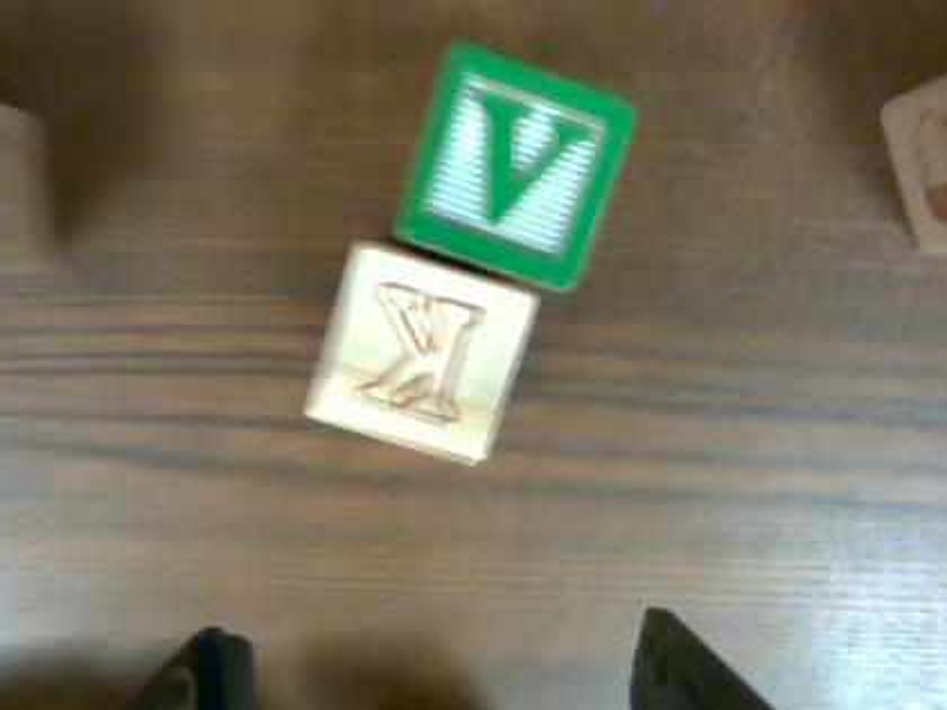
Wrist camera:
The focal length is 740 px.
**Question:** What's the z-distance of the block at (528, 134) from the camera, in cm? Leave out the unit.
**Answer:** 11

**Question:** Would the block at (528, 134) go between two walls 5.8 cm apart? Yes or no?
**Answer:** yes

